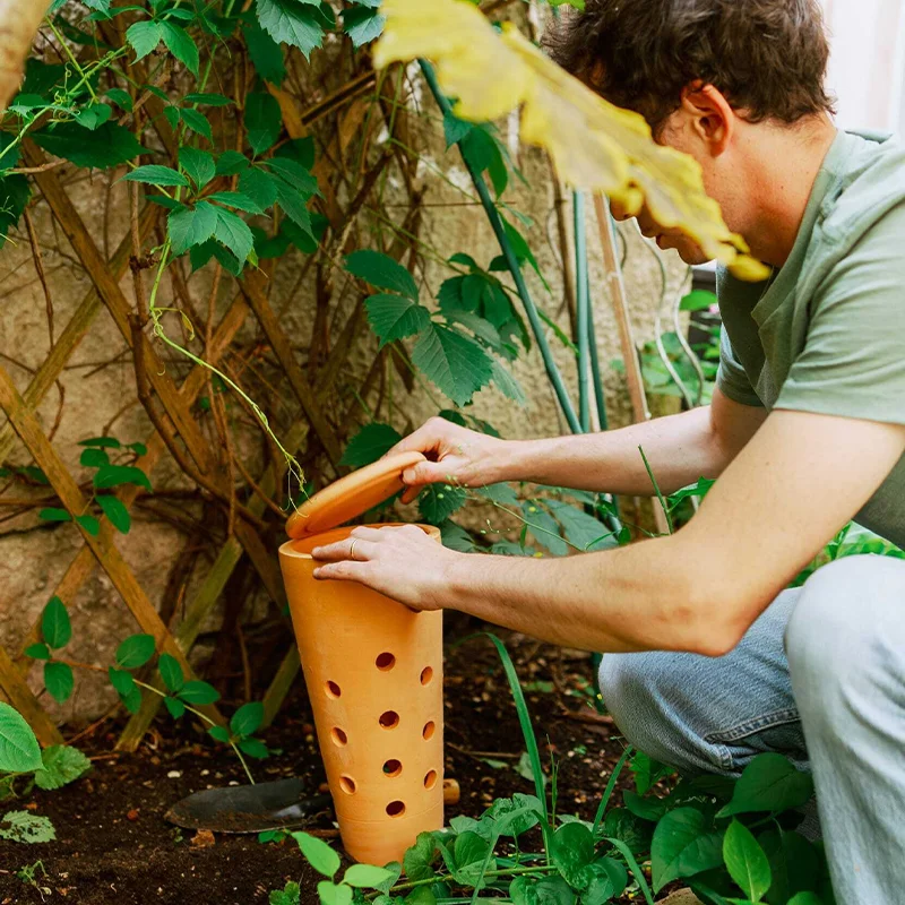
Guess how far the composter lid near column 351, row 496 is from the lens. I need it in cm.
About 146.2 cm.
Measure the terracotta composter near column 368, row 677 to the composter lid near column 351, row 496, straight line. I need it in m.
0.176 m
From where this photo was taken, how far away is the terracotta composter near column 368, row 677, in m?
I'd estimate 1.463 m.
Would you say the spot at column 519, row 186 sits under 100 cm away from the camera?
Nope.
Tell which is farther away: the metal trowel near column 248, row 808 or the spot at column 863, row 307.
Looks like the metal trowel near column 248, row 808.
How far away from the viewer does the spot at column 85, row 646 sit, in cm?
The depth is 184.2 cm.
